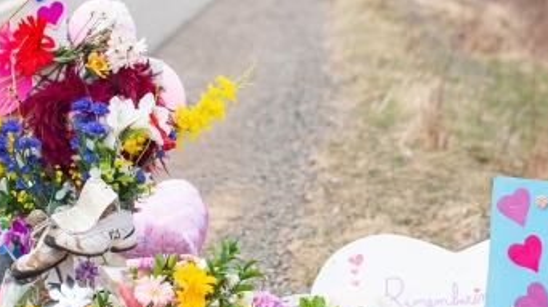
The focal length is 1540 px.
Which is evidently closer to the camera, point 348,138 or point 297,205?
point 297,205

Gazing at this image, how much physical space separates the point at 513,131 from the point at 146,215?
5.36 meters

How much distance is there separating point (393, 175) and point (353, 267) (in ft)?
10.1

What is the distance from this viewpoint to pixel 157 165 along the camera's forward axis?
4.69 m

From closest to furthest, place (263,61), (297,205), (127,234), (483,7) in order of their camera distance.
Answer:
(127,234) < (297,205) < (263,61) < (483,7)

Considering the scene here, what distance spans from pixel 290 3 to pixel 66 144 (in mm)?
12820

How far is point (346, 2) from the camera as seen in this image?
16466mm

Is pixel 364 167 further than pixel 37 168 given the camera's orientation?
Yes

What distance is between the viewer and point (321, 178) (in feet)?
25.2

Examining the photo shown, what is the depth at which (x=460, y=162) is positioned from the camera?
8411mm

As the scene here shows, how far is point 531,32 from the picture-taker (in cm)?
1583

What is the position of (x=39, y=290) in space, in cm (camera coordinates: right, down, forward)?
(-66, 39, 434)

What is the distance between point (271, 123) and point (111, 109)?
5.15 m

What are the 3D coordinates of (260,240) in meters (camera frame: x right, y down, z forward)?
(-0.06, 0.36, 6.33)

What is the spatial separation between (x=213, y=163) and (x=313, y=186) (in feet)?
2.53

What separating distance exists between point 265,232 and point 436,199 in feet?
3.99

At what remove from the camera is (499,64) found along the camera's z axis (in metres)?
13.4

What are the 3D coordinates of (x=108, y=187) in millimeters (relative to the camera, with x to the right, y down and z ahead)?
(-439, 91, 4067)

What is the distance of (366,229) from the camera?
659 cm

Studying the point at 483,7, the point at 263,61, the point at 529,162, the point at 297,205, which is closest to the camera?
the point at 297,205

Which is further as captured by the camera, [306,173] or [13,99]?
[306,173]

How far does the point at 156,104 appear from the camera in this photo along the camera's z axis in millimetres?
4318

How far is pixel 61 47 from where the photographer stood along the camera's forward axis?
4248 mm
